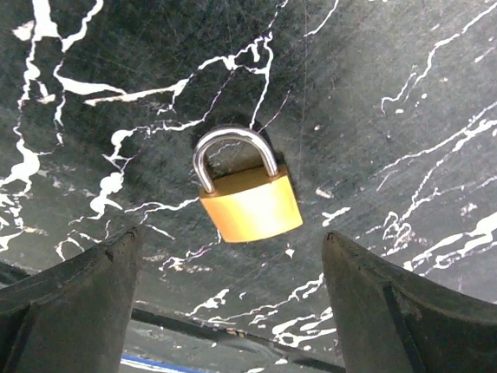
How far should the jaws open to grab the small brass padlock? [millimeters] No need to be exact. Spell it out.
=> Thirty-six millimetres.
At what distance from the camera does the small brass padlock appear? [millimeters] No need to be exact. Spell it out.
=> One hundred forty-nine millimetres.
